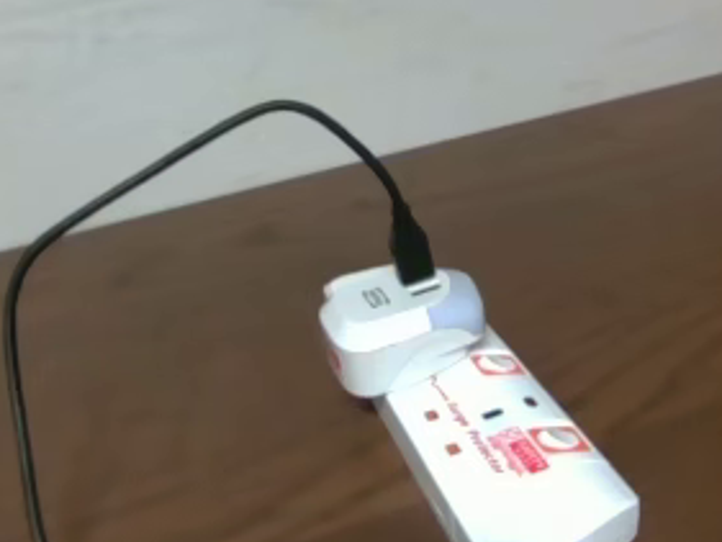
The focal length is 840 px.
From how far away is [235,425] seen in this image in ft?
1.271

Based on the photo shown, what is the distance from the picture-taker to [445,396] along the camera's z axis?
0.343m

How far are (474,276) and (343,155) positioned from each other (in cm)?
20.3

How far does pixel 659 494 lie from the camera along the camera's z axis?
312 mm

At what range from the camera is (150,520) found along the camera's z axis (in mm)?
343

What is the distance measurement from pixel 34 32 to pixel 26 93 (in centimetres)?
4.0

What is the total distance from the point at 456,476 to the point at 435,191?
30.6cm

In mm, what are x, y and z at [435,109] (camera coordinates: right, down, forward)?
(58, -124, 639)

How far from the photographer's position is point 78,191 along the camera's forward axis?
0.583 metres

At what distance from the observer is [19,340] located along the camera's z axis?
19.36 inches

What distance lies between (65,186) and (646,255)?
38.4 cm

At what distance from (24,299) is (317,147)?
0.232 metres

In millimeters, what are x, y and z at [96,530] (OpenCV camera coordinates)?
(-108, 106, 343)

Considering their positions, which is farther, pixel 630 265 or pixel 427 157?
pixel 427 157

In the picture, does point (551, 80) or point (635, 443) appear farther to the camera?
point (551, 80)

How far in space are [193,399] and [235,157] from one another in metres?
0.252

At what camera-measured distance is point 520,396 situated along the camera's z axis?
33.5 cm

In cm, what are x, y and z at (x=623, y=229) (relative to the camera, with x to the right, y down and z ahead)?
(15.7, -2.4, 49.3)

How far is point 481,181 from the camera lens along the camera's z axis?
586mm

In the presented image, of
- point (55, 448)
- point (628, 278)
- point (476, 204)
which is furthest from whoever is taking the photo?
point (476, 204)

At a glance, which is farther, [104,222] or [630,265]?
[104,222]

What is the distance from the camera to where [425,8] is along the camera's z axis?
604mm

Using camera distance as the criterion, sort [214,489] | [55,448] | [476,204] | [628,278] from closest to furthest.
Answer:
1. [214,489]
2. [55,448]
3. [628,278]
4. [476,204]
